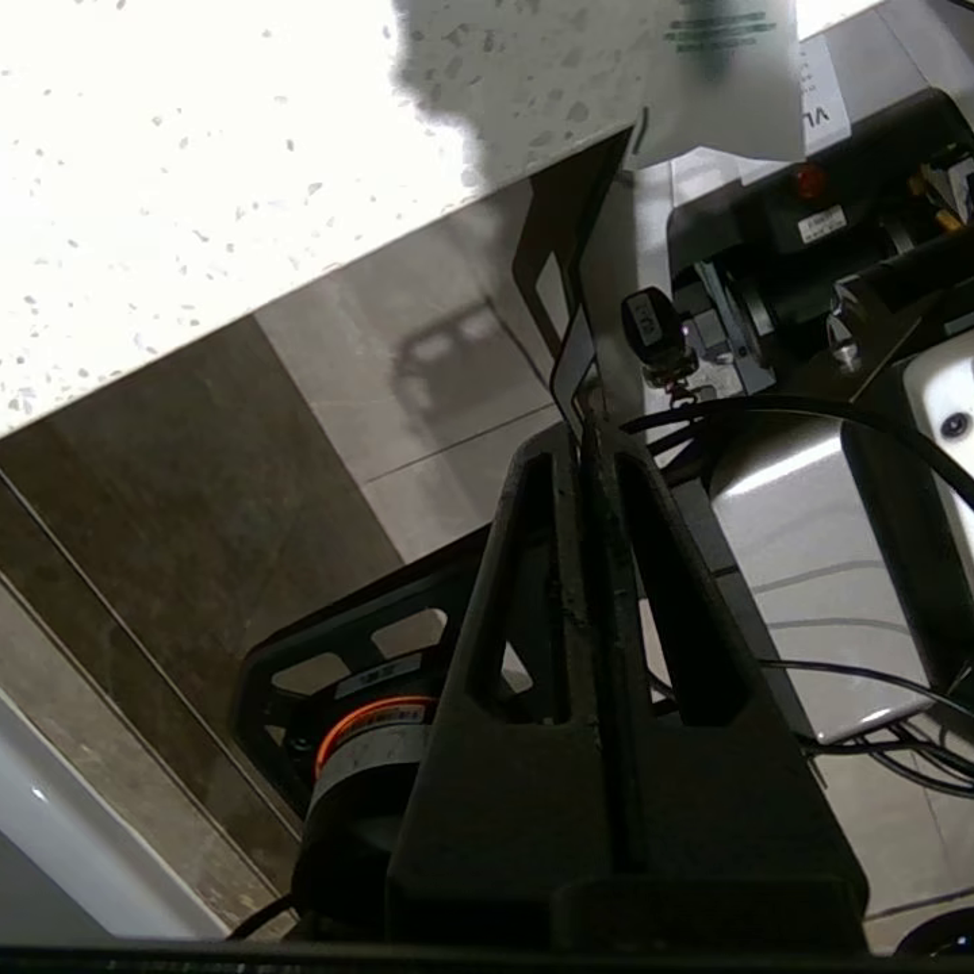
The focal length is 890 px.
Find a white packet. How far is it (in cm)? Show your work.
Position in the image: (725, 69)
Opposite edges: (647, 84), (797, 78)
Span in pixels = √((797 − 647)² + (84 − 78)²) = 150 px
Physical span ≈ 3.0 cm
Distance = focal length × physical span ÷ span in pixels = 890 × 3.0 ÷ 150 = 17.8 cm
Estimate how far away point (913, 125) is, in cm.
82.1
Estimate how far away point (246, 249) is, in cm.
21.9
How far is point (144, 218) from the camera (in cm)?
21.6
